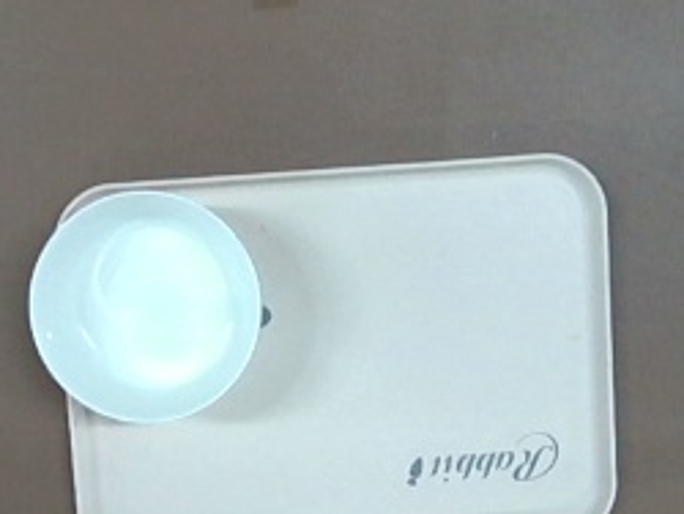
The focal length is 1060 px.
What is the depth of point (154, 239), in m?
0.573
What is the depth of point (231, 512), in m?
0.609
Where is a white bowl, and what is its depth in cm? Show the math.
Position in the image: (146, 307)
Edge pixels: (31, 307), (261, 307)
Size in pixels = 261 − 31 = 230 px
Actual size ≈ 11.9 cm
Distance from the camera = focal length × actual size ÷ size in pixels = 1060 × 11.9 ÷ 230 = 54.8 cm
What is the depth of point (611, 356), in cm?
59.7
